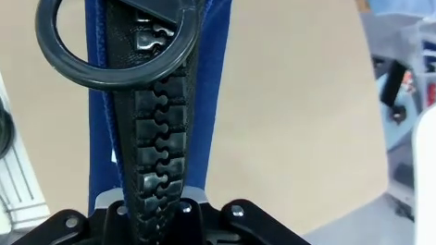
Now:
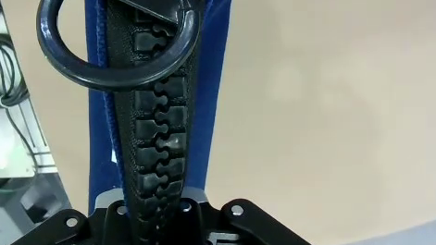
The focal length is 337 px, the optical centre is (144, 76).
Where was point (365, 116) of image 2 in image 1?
[298, 128]
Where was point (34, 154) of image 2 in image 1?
[10, 211]
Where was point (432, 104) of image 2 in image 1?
[348, 111]
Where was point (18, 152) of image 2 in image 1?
out of view
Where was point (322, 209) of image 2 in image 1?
[279, 207]
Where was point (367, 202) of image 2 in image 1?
[313, 195]
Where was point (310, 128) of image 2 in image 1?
[259, 143]
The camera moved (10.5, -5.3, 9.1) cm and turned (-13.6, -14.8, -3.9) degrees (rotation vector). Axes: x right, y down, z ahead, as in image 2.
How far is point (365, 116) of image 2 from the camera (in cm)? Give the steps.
In image 1: (298, 128)
Lens distortion: too large to triangulate
Depth: about 33.3 cm
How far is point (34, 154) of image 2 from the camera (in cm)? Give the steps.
In image 1: (10, 211)
Lens distortion: too large to triangulate
Depth: about 66.3 cm
